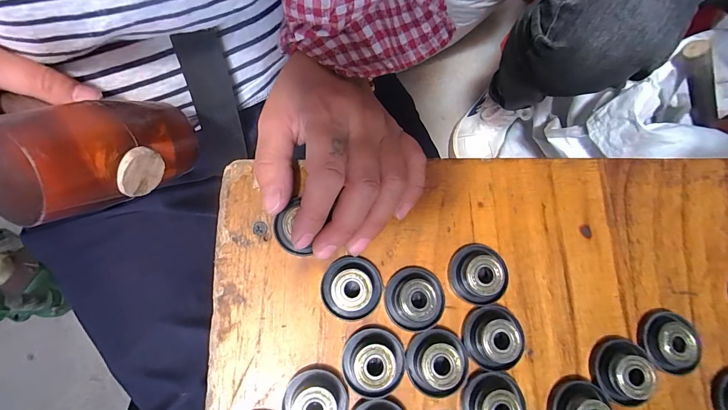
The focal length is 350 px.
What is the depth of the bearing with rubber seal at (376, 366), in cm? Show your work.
Opposite edges: (373, 327), (373, 397)
Physical size ~ 3.6 cm
Apparent size = 397 - 327 = 70 px
Depth = focal length * physical size / apparent size = 350 * 3.6 / 70 = 18.0 cm
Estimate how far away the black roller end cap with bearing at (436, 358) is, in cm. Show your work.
Opposite edges: (436, 328), (436, 397)
Physical size ~ 3.6 cm
Apparent size = 397 - 328 = 69 px
Depth = focal length * physical size / apparent size = 350 * 3.6 / 69 = 18.3 cm
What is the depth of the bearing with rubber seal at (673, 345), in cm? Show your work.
Opposite edges: (669, 310), (669, 373)
Physical size ~ 3.5 cm
Apparent size = 373 - 310 = 63 px
Depth = focal length * physical size / apparent size = 350 * 3.5 / 63 = 19.4 cm
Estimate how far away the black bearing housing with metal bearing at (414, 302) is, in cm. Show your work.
Opposite edges: (414, 266), (414, 331)
Physical size ~ 3.5 cm
Apparent size = 331 - 266 = 65 px
Depth = focal length * physical size / apparent size = 350 * 3.5 / 65 = 18.8 cm
